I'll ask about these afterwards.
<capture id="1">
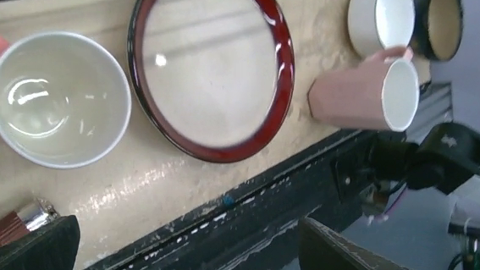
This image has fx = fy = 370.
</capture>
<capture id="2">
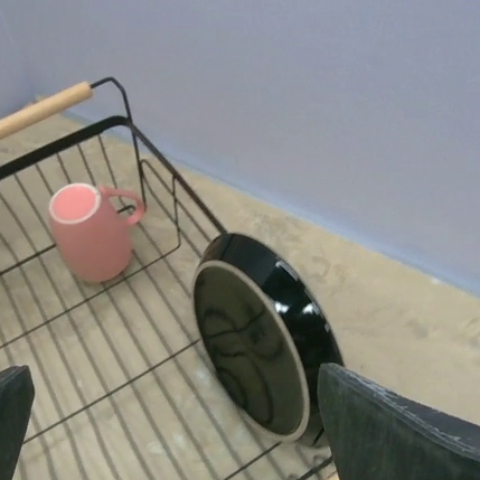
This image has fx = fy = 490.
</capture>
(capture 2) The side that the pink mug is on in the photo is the left.
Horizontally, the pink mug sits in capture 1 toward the right.
